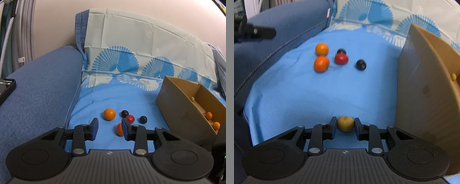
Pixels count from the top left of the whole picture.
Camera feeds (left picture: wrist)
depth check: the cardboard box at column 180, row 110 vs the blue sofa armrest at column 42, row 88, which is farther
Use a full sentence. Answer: Between the cardboard box at column 180, row 110 and the blue sofa armrest at column 42, row 88, the more distant from the lens is the cardboard box.
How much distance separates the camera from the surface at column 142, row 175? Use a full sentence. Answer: Seen from the camera, the surface at column 142, row 175 lies at a depth of 1.6 inches.
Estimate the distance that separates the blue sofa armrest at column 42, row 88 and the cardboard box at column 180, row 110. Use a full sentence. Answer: The distance of the blue sofa armrest at column 42, row 88 from the cardboard box at column 180, row 110 is about 15.3 inches.
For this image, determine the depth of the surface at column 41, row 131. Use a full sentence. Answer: The distance from the camera to the surface at column 41, row 131 is 5.2 inches.
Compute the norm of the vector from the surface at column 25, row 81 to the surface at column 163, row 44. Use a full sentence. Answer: Measured in 3D, the distance from the surface at column 25, row 81 to the surface at column 163, row 44 is 28.7 inches.
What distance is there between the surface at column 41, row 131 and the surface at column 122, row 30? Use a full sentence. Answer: The straight-line distance between the surface at column 41, row 131 and the surface at column 122, row 30 is 23.7 inches.
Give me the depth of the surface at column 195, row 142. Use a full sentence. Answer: The surface at column 195, row 142 appears at a camera distance of 8.0 inches.
